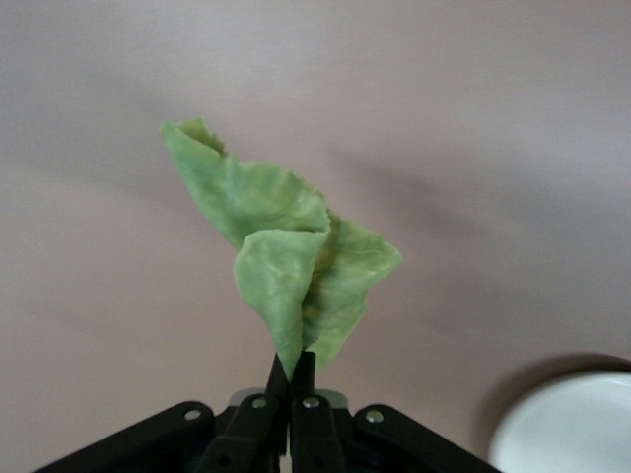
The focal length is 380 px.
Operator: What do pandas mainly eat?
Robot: Bamboo
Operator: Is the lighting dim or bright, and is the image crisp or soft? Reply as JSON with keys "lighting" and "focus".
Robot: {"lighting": "dim", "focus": "soft"}
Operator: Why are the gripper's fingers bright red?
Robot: The gripper's fingers are actually black, not red.
Operator: Calculate the distance from the wrinkled green lettuce at column 286, row 251 to pixel column 260, row 229.
Robot: 1.4 cm
Operator: Work out how far the wrinkled green lettuce at column 286, row 251 is from the camera's viewpoint.
Robot: 13.0 cm
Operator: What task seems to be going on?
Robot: The gripper is holding a green leaf, perhaps to move it to or from the round white dish nearby.
Operator: Say the depth of pixel column 132, row 352.
Robot: 42.1 cm
